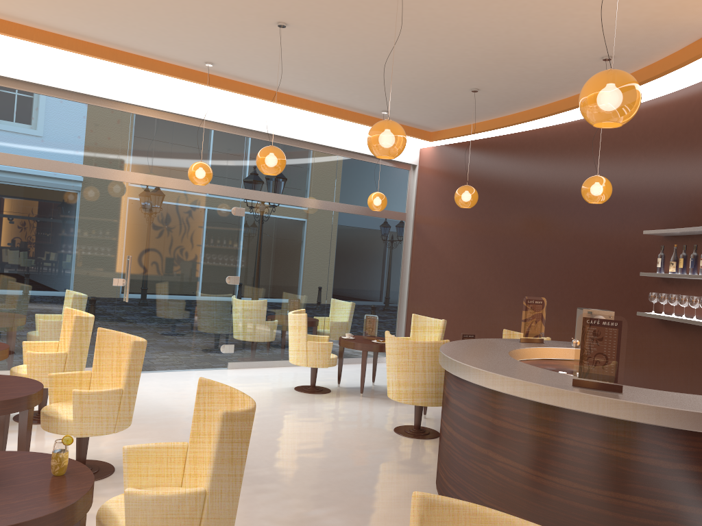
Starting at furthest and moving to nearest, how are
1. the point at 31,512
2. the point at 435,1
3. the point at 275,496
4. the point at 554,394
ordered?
the point at 435,1 > the point at 275,496 > the point at 554,394 > the point at 31,512

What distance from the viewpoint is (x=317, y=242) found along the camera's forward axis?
31.7 feet

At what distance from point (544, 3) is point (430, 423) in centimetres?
431

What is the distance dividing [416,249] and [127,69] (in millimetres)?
5429

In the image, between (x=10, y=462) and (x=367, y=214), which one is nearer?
(x=10, y=462)

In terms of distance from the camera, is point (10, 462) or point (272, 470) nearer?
point (10, 462)

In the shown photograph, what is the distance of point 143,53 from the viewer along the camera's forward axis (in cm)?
731

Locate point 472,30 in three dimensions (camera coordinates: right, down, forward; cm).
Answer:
(116, -223, 582)

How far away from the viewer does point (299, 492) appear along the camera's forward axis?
174 inches

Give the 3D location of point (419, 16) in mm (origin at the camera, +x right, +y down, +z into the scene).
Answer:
(626, -2270, 5583)

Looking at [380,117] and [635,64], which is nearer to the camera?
[635,64]

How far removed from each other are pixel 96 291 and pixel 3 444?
3568 mm

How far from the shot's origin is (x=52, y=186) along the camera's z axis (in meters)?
7.37

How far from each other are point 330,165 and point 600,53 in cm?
461

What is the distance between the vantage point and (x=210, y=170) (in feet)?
24.4

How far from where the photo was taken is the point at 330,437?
5822 mm

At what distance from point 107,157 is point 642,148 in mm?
6465

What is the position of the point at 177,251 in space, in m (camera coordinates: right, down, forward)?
(-2.37, -0.16, 8.32)

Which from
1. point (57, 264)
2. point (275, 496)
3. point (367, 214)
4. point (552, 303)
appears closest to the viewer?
point (275, 496)

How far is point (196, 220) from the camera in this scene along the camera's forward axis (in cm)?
846

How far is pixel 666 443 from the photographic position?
3057mm

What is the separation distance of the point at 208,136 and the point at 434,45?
12.0 ft

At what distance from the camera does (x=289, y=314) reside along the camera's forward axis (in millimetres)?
7745
